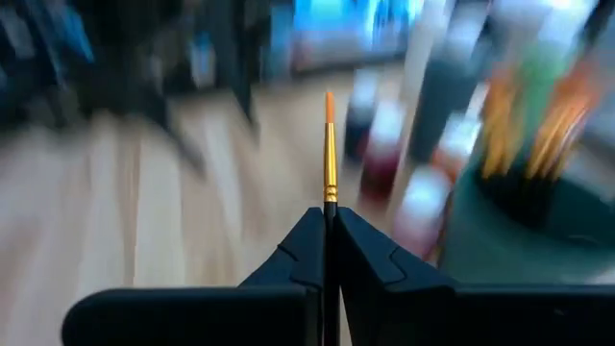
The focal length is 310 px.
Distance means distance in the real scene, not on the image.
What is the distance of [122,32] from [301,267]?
183 mm

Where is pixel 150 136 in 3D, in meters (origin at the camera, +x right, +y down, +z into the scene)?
(-0.214, -0.046, 0.429)

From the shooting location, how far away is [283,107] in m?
0.486

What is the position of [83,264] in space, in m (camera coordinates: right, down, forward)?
(-0.199, 0.085, 0.276)

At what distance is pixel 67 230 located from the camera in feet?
1.007

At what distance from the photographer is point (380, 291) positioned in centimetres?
6.2

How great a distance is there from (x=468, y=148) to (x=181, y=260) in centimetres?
26.1

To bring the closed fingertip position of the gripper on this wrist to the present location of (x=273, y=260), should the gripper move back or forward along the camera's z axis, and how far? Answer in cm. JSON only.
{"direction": "back", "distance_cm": 4.1}

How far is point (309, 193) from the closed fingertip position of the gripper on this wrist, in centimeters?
23.2

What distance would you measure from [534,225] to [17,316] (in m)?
0.380

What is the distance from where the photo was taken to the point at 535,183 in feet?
0.629

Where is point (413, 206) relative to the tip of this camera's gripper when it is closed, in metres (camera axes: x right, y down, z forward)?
(0.057, 0.004, 0.088)

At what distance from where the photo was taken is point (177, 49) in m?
0.196

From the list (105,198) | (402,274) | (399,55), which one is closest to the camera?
(402,274)

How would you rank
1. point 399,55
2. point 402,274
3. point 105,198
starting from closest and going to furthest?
point 402,274 < point 105,198 < point 399,55

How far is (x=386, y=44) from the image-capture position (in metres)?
0.640

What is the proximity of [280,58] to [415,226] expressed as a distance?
1.392 ft

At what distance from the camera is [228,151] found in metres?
0.401

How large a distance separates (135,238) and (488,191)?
0.301 metres

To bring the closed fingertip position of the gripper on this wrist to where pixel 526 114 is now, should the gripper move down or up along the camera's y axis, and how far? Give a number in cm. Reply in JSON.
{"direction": "up", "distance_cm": 5.1}

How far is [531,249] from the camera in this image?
0.151m

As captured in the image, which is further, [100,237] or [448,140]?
[100,237]

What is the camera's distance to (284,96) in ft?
1.688

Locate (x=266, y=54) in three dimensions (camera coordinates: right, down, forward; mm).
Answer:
(-67, -199, 536)

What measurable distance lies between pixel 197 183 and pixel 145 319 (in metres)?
0.341

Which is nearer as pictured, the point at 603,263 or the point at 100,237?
the point at 603,263
